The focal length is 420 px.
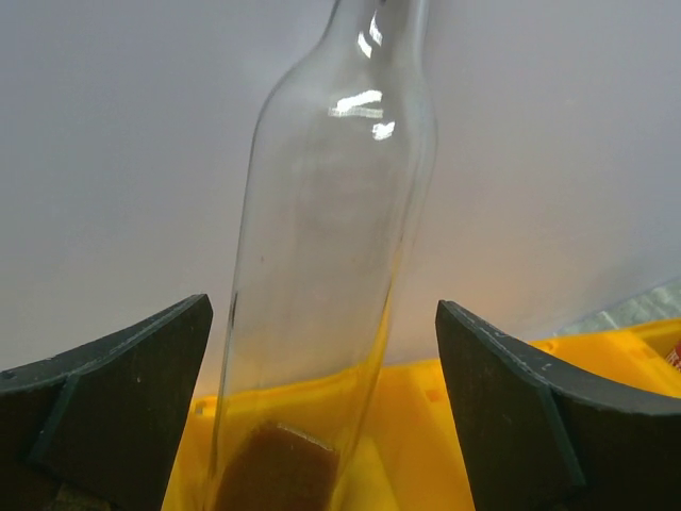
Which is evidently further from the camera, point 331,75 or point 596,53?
point 596,53

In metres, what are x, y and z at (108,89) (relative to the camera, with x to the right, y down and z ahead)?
(-0.068, -0.050, 0.121)

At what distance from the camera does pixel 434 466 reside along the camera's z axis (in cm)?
17.3

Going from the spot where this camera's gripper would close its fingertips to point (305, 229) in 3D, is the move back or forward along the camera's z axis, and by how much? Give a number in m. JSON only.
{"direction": "forward", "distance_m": 0.036}

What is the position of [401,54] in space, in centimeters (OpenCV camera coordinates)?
(2.4, -7.7, 15.8)

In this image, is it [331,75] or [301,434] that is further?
[301,434]

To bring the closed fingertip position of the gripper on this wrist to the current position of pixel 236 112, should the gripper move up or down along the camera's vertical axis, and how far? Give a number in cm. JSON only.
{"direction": "up", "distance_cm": 6.8}

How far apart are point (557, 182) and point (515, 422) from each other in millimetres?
203

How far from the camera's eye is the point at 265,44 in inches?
5.27

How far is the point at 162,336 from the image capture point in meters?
0.110

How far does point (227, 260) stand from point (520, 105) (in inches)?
6.11

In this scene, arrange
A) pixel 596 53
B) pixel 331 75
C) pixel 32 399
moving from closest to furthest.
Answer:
pixel 32 399
pixel 331 75
pixel 596 53

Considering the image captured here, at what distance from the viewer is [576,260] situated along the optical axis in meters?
0.307

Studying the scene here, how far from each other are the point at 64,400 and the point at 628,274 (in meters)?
0.423

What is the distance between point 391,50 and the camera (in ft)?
0.507

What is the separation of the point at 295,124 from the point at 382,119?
0.038m

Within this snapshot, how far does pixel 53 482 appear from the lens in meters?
0.071

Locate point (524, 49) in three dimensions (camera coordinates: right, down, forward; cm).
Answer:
(8.1, -9.2, 18.1)

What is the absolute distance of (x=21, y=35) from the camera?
0.347ft

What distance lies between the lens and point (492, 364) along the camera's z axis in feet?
0.314

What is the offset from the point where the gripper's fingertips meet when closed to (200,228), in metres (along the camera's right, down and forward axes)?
(-0.048, -0.029, 0.013)

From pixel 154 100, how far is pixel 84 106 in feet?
0.064

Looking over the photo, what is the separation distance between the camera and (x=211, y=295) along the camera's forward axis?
18.3 cm

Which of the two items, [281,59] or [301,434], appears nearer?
[281,59]

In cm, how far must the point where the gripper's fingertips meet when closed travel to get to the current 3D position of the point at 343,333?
8.9

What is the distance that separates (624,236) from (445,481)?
10.26 inches

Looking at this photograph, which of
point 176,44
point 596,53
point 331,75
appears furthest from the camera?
point 596,53
